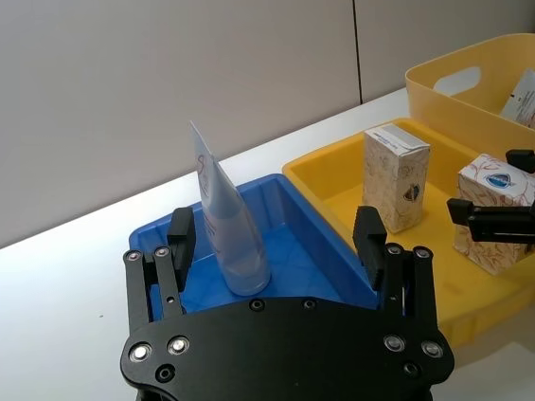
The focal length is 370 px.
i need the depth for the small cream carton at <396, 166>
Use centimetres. around 34.0 cm
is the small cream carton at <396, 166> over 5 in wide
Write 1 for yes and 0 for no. 0
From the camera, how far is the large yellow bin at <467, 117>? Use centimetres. around 37.2 cm
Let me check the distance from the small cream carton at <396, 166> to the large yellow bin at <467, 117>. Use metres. around 0.102 m
